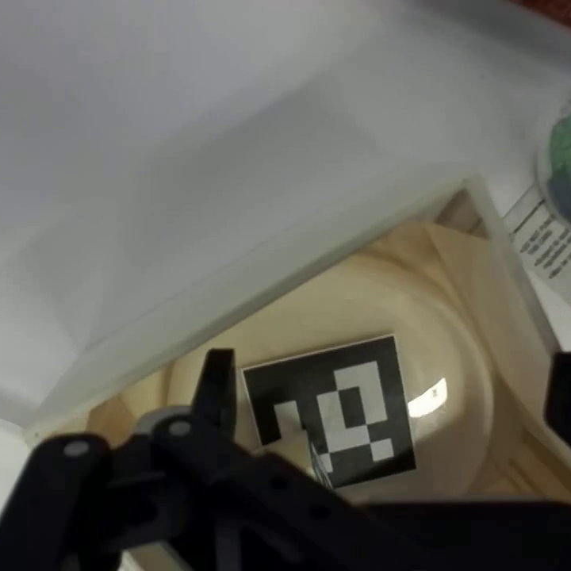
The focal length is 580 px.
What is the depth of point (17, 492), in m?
0.10
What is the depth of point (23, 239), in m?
0.19
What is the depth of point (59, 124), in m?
0.18
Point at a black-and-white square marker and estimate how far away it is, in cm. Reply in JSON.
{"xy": [328, 393], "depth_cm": 20.9}
